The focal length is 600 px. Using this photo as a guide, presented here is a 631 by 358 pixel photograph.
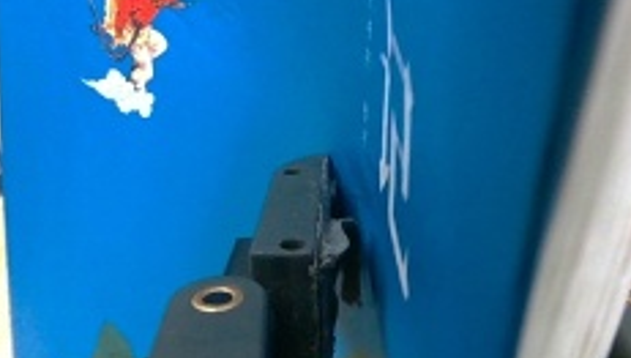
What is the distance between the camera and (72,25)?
155mm

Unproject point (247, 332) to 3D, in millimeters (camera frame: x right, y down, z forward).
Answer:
(-8, 18, 69)

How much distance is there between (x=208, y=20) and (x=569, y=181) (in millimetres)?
117

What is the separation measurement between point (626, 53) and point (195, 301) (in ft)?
0.187

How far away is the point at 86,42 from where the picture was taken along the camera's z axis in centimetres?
15.6

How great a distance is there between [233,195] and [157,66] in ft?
0.122

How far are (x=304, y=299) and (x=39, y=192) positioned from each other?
0.389 ft

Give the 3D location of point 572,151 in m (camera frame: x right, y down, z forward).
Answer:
(0.019, -0.002, 0.044)

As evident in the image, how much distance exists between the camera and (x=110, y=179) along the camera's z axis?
0.164m

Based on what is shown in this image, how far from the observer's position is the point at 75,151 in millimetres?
166

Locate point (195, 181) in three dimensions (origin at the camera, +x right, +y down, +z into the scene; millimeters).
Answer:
(-30, 1, 155)

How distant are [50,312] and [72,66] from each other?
71 mm

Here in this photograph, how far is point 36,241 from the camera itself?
0.572 ft

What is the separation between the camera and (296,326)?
82 mm

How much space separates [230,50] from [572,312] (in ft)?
0.366

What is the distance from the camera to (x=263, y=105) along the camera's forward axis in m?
0.142

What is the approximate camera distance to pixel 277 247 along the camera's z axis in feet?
0.272

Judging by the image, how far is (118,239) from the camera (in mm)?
165
